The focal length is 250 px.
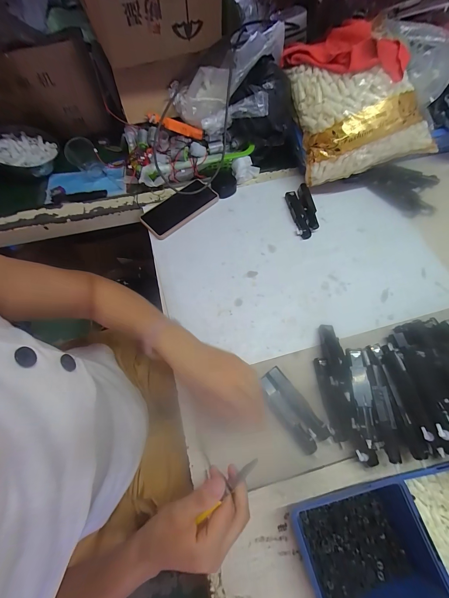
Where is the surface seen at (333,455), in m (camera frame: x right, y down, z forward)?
(0.157, 0.226, 0.363)

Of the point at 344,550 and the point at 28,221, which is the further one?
the point at 28,221

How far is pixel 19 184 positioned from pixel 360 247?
2.481 ft

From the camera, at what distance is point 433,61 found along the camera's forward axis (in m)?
0.45

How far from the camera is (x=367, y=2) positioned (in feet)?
2.01

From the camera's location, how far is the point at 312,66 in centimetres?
48.0

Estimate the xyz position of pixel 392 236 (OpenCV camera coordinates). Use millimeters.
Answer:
(354, -131, 532)

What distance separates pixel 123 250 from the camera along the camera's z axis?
2.847ft

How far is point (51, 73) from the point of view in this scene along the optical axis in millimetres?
478

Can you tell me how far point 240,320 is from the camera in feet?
1.48

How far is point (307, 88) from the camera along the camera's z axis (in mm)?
488

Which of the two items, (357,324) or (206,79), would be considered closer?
(357,324)

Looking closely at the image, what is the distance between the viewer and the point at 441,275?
488mm

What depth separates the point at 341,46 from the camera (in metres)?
0.46

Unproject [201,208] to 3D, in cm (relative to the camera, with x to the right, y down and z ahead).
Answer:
(-4.9, -19.1, 53.4)

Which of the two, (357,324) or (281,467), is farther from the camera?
(357,324)

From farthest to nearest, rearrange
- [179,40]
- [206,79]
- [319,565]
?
[206,79] > [179,40] > [319,565]

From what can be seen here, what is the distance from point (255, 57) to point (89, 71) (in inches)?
12.09

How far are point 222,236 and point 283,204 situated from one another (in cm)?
16.3

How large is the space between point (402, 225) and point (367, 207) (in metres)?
0.08

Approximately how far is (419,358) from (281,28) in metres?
0.57

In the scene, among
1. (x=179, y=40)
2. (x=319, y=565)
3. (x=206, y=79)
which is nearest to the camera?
(x=319, y=565)

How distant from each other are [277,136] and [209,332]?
16.81 inches
